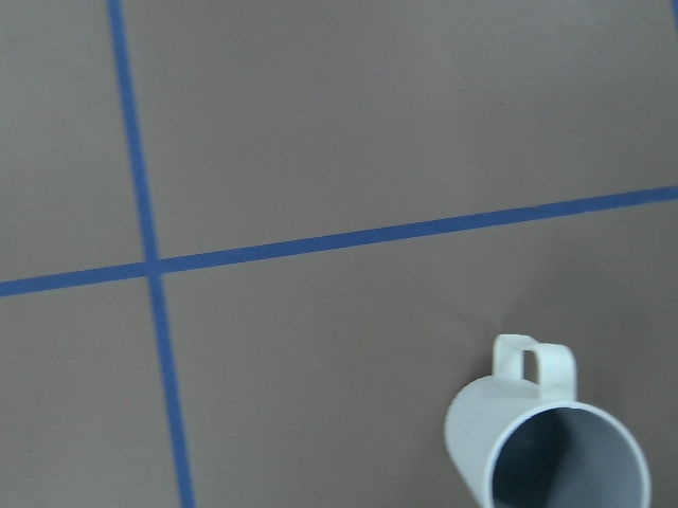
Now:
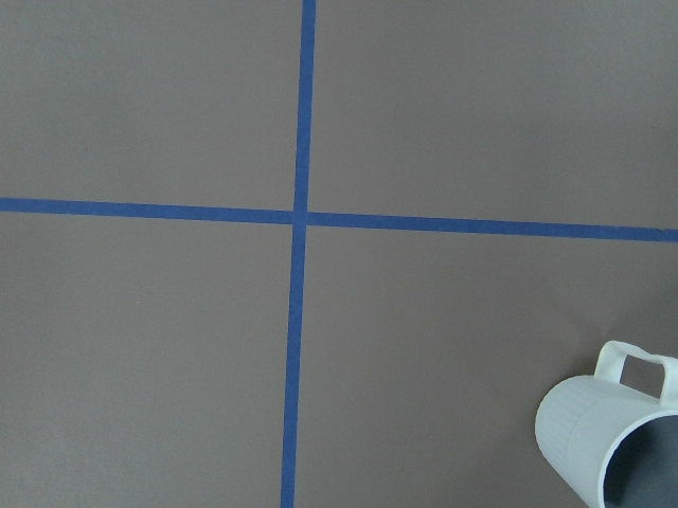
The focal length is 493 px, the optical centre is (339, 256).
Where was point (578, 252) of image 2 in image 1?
[453, 247]
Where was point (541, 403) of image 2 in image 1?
[447, 415]
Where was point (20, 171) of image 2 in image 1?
out of view
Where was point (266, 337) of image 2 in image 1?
[140, 401]
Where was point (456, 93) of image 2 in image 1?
[293, 108]
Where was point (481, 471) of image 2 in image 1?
[397, 501]
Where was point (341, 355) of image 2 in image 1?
[223, 405]
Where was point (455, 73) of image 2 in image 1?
[288, 87]
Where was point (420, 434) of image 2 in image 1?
[324, 474]
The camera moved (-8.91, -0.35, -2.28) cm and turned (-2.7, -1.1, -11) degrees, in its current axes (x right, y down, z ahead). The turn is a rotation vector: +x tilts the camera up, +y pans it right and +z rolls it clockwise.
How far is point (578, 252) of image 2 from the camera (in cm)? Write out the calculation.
In image 1: (453, 247)
Lens distortion: small
With the camera's turn undone = (453, 247) rotated by (2.7, 1.1, 11) degrees = (465, 247)
Parallax in x = 465 − 578 = -113 px
Pixels from centre = 465 − 339 = 126 px
Depth = (focal length × move right − pixels from centre × move ahead) / parallax = (493 × (-8.91) − 126 × (-2.28)) / (-113) = (-4392.63 − (-287.28)) / (-113) = -4105.35 / (-113) = 36.3 cm
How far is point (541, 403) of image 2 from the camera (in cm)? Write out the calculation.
In image 1: (447, 415)
Lens distortion: small
With the camera's turn undone = (447, 415) rotated by (2.7, 1.1, 11) degrees = (425, 409)
Parallax in x = 425 − 541 = -116 px
Pixels from centre = 425 − 339 = 86 px
Depth = (focal length × move right − pixels from centre × move ahead) / parallax = (493 × (-8.91) − 86 × (-2.28)) / (-116) = (-4392.63 − (-196.08)) / (-116) = -4196.55 / (-116) = 36.2 cm
